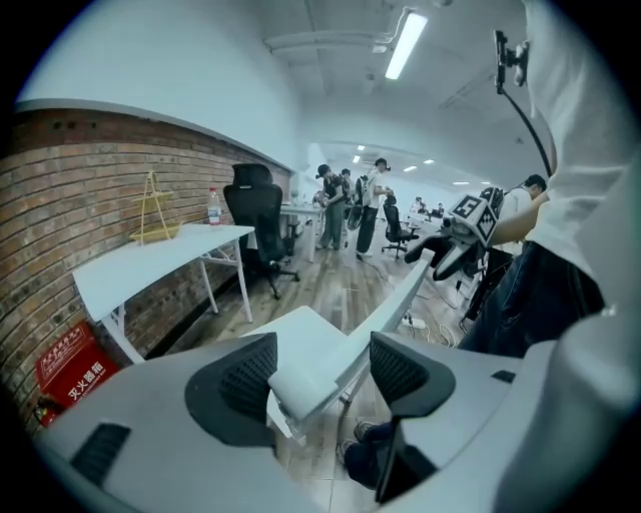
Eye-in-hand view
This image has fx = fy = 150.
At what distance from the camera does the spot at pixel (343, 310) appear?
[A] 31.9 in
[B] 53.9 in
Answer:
B
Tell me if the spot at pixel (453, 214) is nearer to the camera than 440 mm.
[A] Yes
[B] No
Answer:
A
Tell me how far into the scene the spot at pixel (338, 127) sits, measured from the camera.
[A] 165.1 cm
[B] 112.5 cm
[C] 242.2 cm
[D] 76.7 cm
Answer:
C
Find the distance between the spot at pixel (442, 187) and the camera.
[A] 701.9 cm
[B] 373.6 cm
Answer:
B
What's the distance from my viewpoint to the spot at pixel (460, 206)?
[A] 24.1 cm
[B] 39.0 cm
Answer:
A
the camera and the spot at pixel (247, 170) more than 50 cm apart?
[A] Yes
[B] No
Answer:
A
